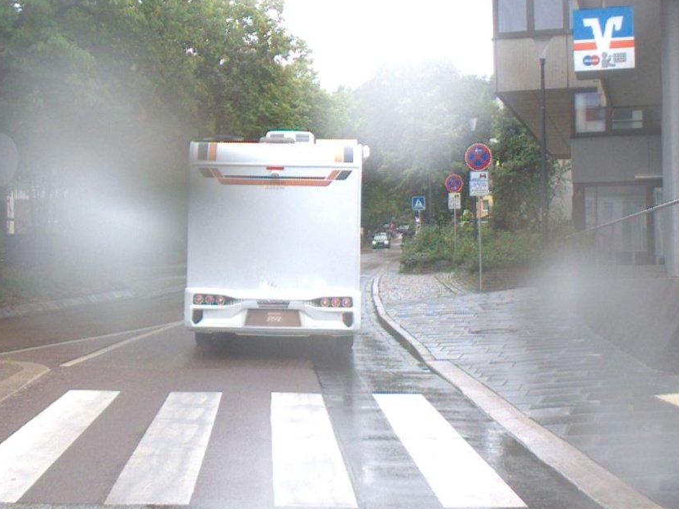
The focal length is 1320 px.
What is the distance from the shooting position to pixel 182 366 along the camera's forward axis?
16104 mm

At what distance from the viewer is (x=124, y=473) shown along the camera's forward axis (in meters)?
8.43

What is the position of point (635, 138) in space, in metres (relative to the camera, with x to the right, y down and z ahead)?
(9.70, -3.65, 43.52)

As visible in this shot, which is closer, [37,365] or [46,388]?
[46,388]

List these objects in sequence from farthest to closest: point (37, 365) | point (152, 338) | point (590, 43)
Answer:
point (590, 43) → point (152, 338) → point (37, 365)

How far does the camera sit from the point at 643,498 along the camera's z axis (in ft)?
25.4

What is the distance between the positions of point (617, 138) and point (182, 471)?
3682 cm

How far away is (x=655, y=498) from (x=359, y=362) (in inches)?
345

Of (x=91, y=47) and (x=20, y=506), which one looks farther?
(x=91, y=47)

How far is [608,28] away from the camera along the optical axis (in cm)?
2308

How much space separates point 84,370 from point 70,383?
1508 mm

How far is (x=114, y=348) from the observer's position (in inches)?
702

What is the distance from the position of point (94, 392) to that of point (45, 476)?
4.45m

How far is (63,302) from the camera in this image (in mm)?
29256

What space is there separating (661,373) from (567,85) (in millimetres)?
31744

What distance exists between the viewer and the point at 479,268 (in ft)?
107

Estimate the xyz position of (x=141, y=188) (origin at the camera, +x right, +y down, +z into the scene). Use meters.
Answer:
(-8.69, -2.77, 57.37)

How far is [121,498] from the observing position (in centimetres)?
769

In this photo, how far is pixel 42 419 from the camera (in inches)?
428

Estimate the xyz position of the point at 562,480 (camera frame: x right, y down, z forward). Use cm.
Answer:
(142, 138, 848)

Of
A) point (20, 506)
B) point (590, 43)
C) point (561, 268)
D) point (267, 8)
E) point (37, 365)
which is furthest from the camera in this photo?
point (267, 8)

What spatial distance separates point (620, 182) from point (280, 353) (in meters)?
29.3

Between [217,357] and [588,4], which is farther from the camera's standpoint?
[588,4]
